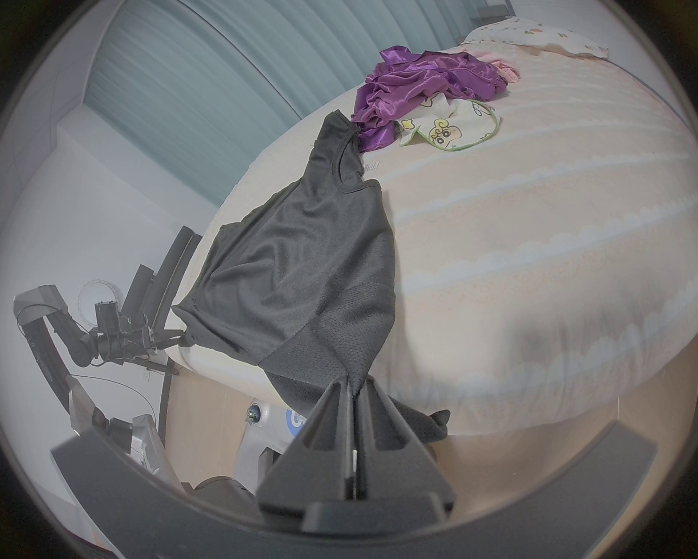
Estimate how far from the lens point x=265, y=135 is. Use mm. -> It's 1354 mm away.
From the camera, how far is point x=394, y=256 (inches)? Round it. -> 6 in from the camera.
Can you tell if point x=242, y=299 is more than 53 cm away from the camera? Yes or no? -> No
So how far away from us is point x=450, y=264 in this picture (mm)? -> Point x=450, y=264 sits about 130 mm away.
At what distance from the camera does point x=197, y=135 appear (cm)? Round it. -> Roughly 123 cm.
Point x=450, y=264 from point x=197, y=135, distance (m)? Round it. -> Close to 2.35 m.
